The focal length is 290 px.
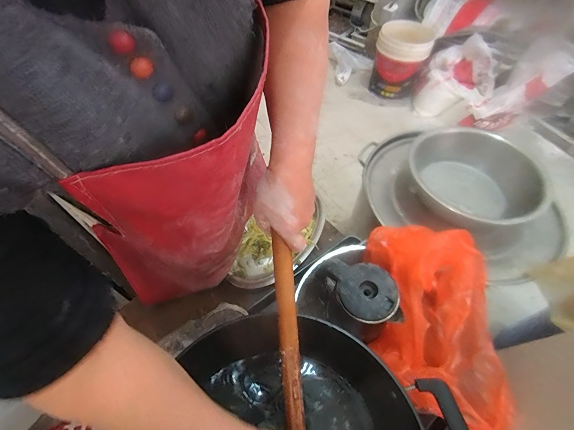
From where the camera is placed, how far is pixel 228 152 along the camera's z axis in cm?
22.1

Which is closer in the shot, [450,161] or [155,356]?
[155,356]

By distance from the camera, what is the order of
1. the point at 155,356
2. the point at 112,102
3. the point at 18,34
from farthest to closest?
the point at 155,356
the point at 112,102
the point at 18,34

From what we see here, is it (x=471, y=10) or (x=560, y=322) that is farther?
(x=471, y=10)

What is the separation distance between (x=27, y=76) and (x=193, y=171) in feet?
0.335

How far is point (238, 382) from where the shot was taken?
1.566ft

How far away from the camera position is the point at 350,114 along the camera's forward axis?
163.5 centimetres

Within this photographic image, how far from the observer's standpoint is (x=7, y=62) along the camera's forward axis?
12.4cm

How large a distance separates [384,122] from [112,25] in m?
1.628

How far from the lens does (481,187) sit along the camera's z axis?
812 millimetres

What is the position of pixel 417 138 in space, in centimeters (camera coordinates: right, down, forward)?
(37.3, -21.9, 82.5)

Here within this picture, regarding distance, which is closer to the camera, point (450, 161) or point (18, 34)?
point (18, 34)

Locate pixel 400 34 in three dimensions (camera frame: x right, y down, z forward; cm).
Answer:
(56.8, -90.7, 144.9)

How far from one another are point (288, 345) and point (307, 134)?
0.269m

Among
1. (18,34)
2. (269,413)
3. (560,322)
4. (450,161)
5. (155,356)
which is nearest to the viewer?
(18,34)

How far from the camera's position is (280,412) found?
1.513ft

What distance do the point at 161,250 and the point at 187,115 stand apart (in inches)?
7.49

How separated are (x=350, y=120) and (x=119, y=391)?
1.609m

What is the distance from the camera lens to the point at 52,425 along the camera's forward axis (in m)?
0.805

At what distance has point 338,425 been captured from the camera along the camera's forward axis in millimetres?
449

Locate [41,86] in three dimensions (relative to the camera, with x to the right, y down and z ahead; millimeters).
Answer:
(-117, -61, 138)

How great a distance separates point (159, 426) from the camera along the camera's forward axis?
0.281 m

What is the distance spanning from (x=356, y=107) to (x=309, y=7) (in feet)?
4.910
